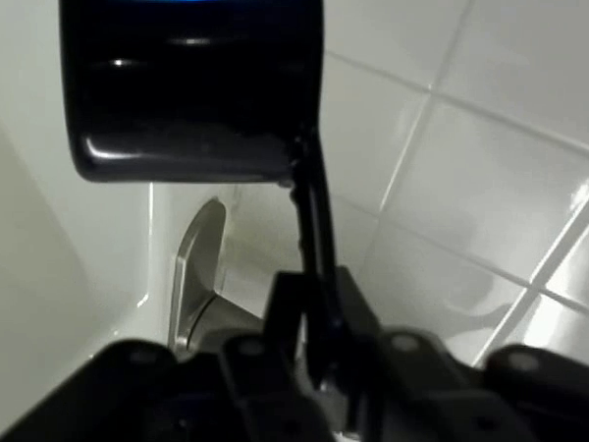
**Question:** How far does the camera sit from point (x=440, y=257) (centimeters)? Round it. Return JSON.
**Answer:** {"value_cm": 54}

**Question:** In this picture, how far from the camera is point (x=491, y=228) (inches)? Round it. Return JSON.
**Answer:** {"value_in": 20}

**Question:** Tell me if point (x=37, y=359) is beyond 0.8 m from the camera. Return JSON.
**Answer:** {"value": false}

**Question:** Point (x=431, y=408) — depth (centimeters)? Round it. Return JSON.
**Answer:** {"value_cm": 11}

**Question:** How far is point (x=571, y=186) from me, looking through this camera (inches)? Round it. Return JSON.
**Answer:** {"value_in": 18}

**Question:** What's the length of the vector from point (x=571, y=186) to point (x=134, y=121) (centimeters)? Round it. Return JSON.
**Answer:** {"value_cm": 38}

